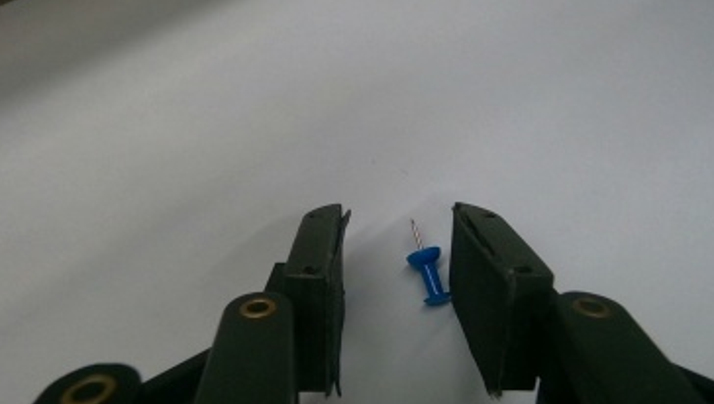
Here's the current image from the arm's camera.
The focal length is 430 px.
Nearer to camera: the surface at 171,122, or the surface at 169,379? -> the surface at 169,379
Nearer to camera: the surface at 620,228, or the surface at 173,104? -> the surface at 620,228
Nearer to camera: the surface at 136,303, or the surface at 583,318? -> the surface at 583,318
What distance separates the surface at 620,228 from the surface at 136,303? (Unit: centimeters) -> 12.8 cm
How far apart are the surface at 173,104 and the surface at 171,122 in real space, point to point? (Unit: centimeters) -> 0.7 cm
Estimate the camera's range to the surface at 556,377. (Unit: centimeters) -> 6.1 cm
